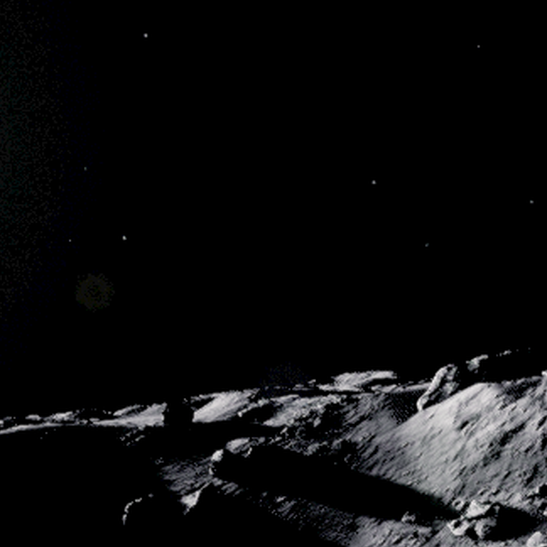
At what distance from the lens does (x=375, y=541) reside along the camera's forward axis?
2798 centimetres

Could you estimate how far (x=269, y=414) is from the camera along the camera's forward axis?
51175mm

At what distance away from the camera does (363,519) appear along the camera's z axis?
30.2 m

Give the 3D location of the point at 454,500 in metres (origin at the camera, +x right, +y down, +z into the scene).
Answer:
(9.17, 12.31, 29.19)

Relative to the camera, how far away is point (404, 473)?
33640 mm

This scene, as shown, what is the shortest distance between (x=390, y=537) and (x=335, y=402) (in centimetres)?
1994

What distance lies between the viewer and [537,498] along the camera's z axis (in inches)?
1083

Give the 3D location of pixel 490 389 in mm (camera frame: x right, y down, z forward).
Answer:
(14199, 8509, 39293)

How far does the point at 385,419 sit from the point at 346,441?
3.54m

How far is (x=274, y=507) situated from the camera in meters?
33.4

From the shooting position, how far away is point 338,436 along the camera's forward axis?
41512 mm

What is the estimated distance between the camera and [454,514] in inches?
1116

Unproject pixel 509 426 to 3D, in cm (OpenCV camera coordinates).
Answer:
(1349, 962, 3421)

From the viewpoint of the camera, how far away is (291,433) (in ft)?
145
